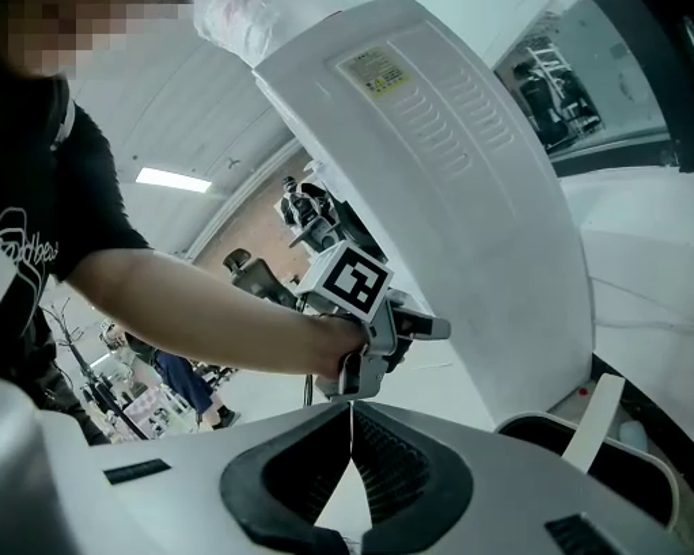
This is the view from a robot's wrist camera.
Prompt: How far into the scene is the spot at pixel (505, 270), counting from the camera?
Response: 240 mm.

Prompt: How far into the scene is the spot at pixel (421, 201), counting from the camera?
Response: 233 mm.

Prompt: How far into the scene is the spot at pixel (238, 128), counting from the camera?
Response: 2520 mm.

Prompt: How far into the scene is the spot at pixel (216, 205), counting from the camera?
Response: 3704 mm.

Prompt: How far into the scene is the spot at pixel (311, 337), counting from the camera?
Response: 200 mm.

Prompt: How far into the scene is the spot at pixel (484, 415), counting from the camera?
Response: 405 mm.

